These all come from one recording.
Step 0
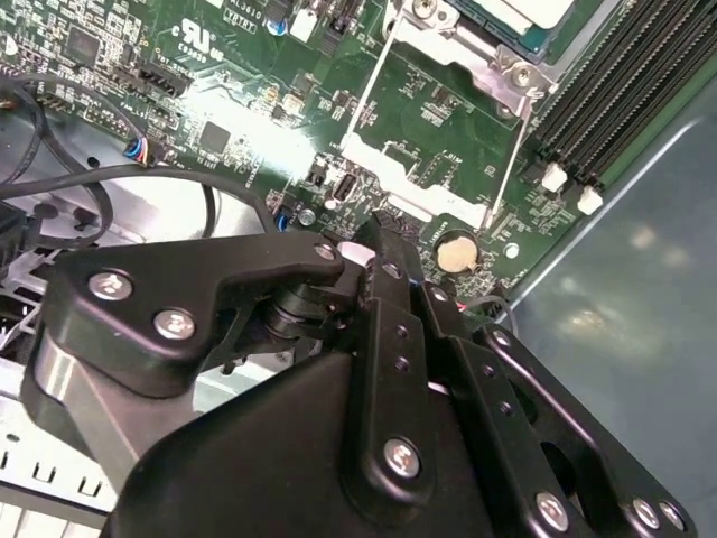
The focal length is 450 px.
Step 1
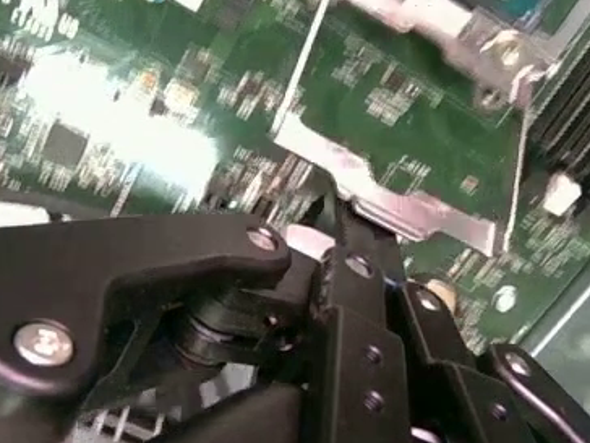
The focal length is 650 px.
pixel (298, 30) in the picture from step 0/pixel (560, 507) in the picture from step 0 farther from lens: Pixel (298, 30) in the picture from step 0
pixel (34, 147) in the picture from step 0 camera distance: 18.6 cm
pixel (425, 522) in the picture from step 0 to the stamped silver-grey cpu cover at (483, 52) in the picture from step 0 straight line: 15.9 cm
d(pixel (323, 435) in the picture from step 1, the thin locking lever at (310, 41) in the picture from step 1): 13.0 cm
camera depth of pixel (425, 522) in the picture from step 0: 6.2 cm
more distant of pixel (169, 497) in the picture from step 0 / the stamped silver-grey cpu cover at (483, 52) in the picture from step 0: The stamped silver-grey cpu cover at (483, 52) in the picture from step 0
